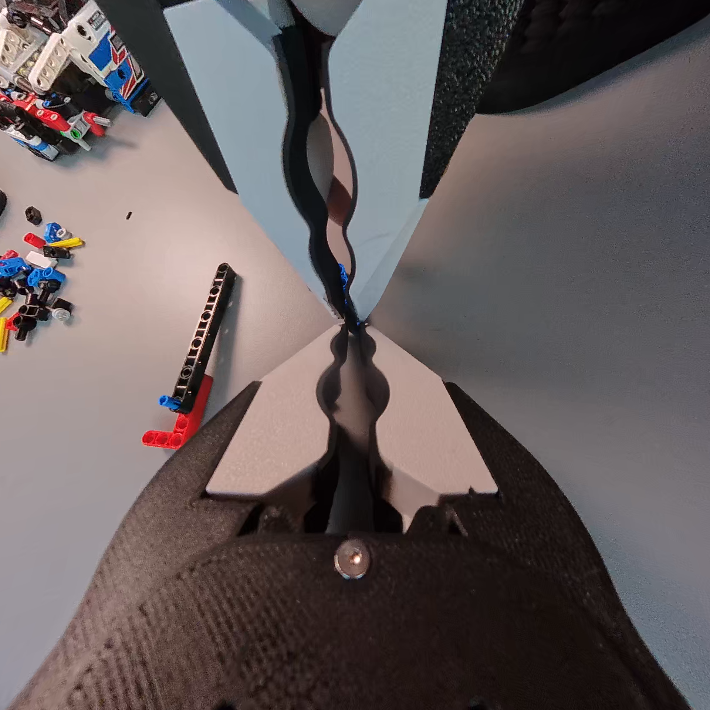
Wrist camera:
From the lens, the long black beam seen at (205,330) is about 0.157 metres away.
The blue pin seen at (168,400) lies at roughly 0.136 metres from the camera.
The z-distance from the camera to the red L-shaped beam seen at (181,426) is 0.149 metres.
The distance of the blue pin seen at (168,400) from the grey table seen at (537,307) is about 0.180 metres.
